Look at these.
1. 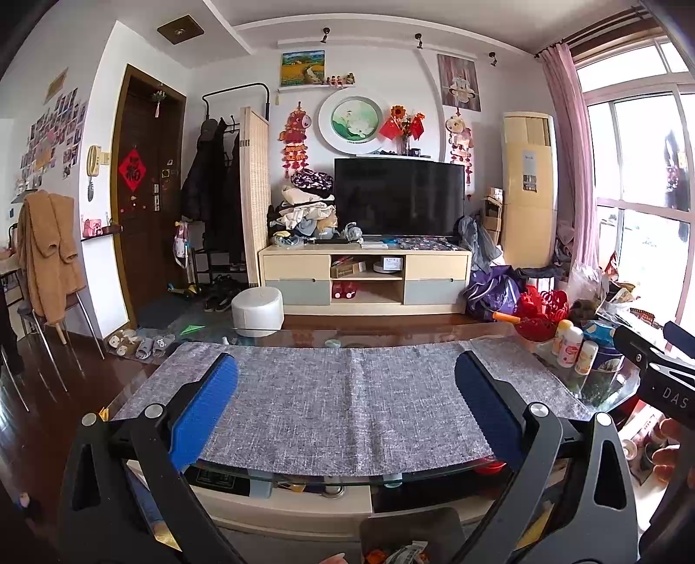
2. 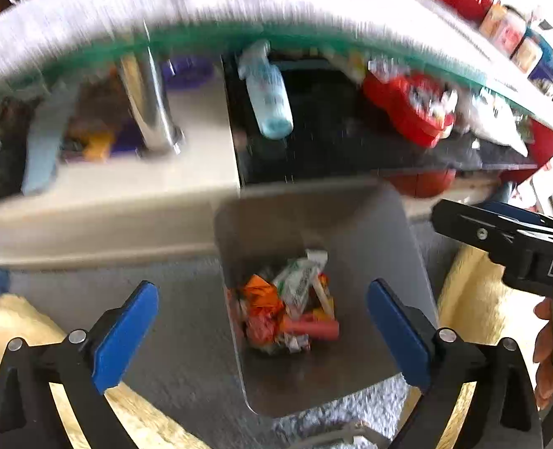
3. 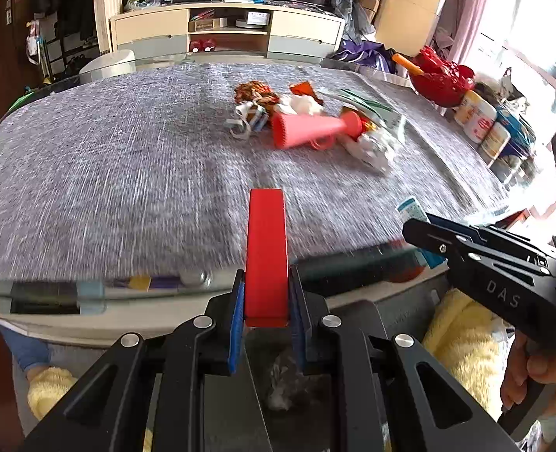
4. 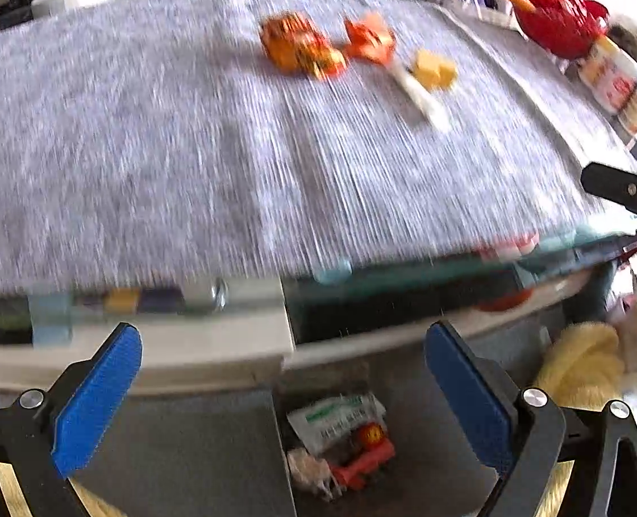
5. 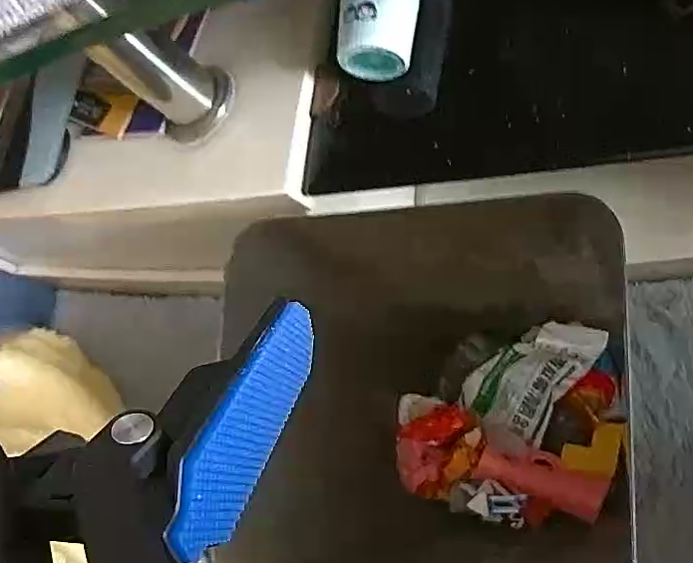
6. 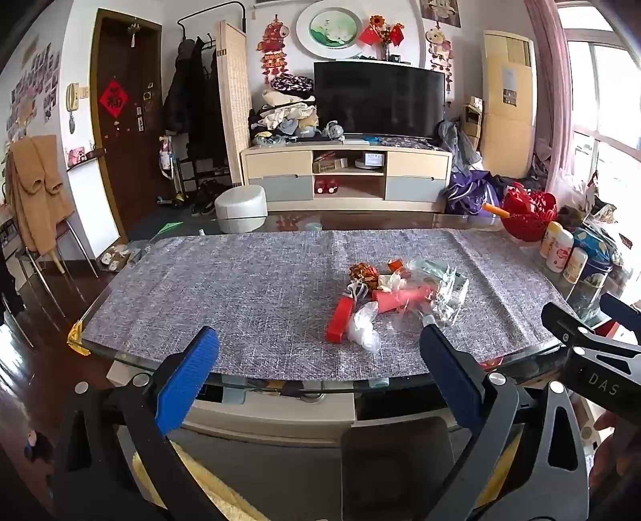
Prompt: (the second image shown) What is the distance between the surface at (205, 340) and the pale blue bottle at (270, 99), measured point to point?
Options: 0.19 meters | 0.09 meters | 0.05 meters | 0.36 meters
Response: 0.36 meters

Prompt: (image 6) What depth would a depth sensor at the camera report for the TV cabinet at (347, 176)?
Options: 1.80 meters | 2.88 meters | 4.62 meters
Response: 1.80 meters

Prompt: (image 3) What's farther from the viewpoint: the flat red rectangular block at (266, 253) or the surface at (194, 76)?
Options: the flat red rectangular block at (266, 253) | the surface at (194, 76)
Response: the surface at (194, 76)

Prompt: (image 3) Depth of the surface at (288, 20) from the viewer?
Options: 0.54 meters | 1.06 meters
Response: 1.06 meters

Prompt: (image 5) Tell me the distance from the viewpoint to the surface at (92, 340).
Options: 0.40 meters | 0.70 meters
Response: 0.70 meters

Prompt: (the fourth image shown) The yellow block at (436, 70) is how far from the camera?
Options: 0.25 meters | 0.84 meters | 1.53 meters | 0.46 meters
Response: 0.25 meters

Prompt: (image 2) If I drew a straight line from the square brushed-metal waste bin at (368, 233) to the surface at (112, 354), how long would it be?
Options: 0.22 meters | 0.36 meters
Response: 0.22 meters

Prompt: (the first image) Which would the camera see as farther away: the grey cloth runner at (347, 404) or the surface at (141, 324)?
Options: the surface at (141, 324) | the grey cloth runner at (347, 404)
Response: the surface at (141, 324)

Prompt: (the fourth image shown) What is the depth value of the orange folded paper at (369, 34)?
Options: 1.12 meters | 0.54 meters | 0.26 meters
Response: 0.26 meters

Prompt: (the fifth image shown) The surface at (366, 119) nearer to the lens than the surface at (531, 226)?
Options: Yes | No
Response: No

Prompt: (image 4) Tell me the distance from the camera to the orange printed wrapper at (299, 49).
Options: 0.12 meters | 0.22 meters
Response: 0.22 meters

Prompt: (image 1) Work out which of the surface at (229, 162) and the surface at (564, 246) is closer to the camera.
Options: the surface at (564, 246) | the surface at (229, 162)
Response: the surface at (564, 246)

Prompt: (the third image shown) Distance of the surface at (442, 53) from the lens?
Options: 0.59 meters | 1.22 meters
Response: 1.22 meters

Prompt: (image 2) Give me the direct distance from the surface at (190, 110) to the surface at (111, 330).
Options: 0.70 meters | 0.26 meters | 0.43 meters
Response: 0.26 meters

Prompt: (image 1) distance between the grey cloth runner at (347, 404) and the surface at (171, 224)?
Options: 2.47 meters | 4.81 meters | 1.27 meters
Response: 2.47 meters

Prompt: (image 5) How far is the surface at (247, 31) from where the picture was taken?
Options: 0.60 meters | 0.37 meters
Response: 0.37 meters

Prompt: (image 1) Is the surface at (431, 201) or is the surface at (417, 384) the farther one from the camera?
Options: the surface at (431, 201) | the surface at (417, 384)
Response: the surface at (431, 201)

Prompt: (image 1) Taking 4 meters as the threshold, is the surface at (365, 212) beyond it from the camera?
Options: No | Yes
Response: No

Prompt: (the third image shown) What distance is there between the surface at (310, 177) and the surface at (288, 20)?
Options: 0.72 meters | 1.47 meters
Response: 1.47 meters

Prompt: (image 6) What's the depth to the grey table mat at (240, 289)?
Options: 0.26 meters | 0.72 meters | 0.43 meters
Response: 0.43 meters

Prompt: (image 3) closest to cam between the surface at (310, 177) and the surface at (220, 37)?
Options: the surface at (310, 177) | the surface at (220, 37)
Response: the surface at (310, 177)

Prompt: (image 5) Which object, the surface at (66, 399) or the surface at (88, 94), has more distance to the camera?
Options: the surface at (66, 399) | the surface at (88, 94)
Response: the surface at (66, 399)

